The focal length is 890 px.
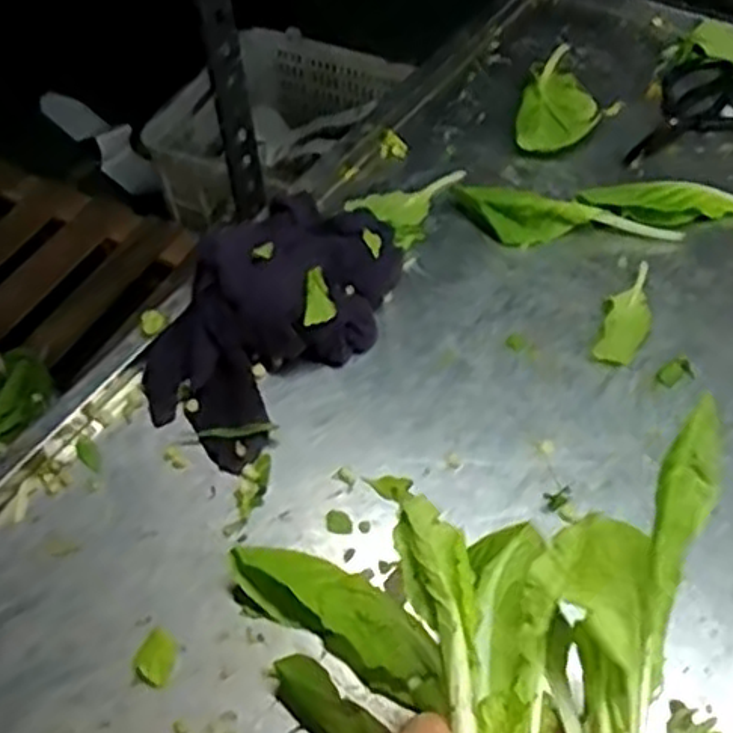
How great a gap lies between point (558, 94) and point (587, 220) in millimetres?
171

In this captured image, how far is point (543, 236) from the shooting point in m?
0.739

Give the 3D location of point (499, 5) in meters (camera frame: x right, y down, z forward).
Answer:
(0.145, -0.393, 0.958)

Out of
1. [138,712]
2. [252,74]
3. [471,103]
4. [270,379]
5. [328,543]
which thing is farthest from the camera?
[252,74]

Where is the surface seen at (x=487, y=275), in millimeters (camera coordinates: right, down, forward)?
(99, -75, 723)

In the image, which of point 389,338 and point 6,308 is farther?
point 6,308

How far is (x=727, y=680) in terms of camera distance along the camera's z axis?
52.0 cm

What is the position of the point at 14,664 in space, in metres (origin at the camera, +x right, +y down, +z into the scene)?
(-0.216, 0.183, 0.548)

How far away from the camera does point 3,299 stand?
5.702ft

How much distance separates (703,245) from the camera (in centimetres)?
73.1

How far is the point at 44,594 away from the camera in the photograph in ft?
1.888

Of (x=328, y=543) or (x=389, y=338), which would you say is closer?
(x=328, y=543)

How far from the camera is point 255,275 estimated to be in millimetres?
662

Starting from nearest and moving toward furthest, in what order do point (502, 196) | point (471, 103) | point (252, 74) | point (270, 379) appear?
point (270, 379), point (502, 196), point (471, 103), point (252, 74)

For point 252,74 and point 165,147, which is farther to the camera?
point 252,74

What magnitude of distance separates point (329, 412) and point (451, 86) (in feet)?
1.340

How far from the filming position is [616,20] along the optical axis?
0.917m

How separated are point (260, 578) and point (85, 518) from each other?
0.139m

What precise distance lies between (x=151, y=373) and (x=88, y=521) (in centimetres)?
12.2

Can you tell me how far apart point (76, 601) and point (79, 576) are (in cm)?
1.6

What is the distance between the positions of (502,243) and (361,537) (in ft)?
0.958

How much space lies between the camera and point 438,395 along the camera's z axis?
0.652 meters

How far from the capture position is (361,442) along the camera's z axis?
63.2 cm
